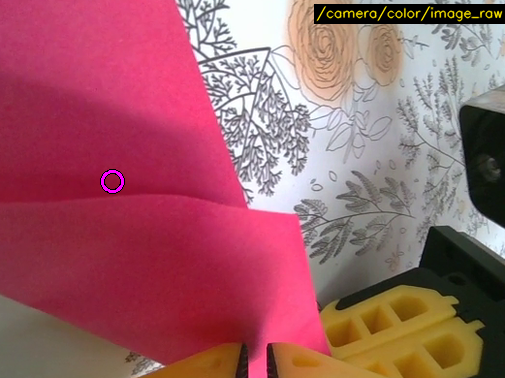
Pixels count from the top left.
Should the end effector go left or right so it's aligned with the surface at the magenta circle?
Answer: Left, I think.
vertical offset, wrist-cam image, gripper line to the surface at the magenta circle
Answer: It's 0.047 m up.
